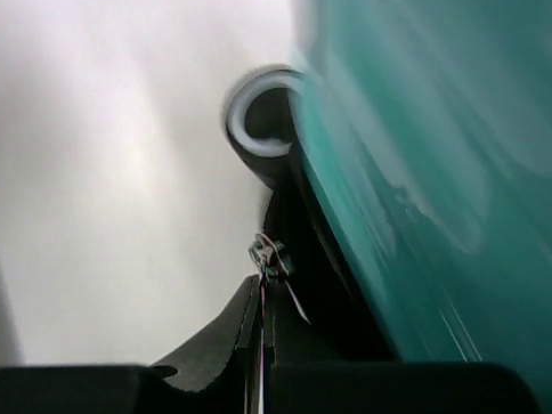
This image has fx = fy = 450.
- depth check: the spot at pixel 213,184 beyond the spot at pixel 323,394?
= Yes
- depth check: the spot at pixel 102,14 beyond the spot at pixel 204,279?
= Yes
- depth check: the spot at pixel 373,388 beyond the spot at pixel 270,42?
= No
